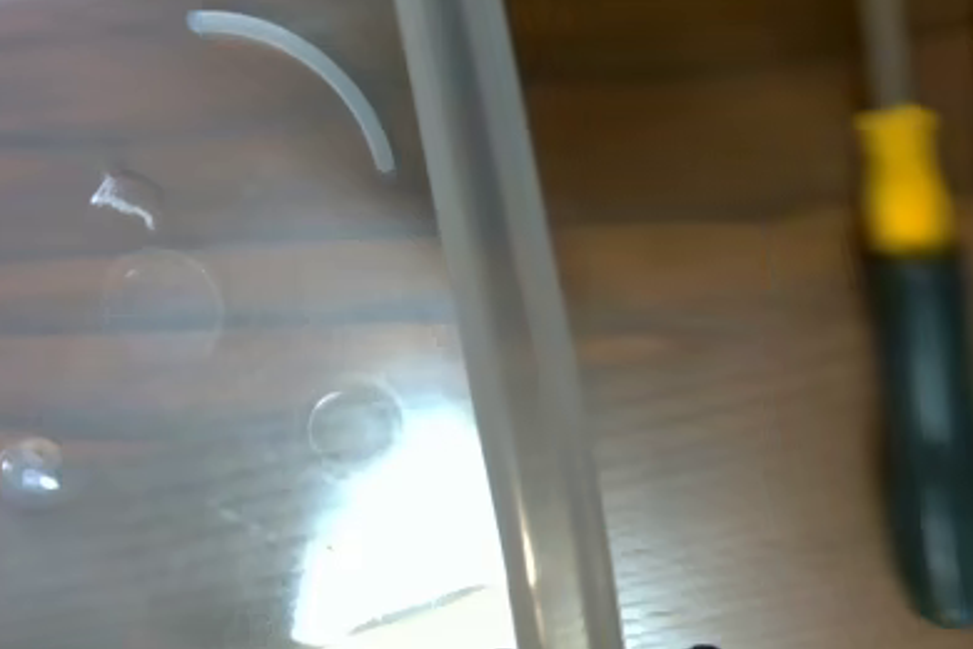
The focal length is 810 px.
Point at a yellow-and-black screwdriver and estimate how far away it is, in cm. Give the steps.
Pixel: (936, 448)
Edges: (871, 303), (965, 291)
Apparent size = √((965 − 871)² + (303 − 291)²) = 95 px
Physical size ≈ 1.6 cm
Distance = focal length × physical size / apparent size = 810 × 1.6 / 95 = 13.6 cm
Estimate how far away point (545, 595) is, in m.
0.169
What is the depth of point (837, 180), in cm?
14.9
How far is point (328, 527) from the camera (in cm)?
16.0
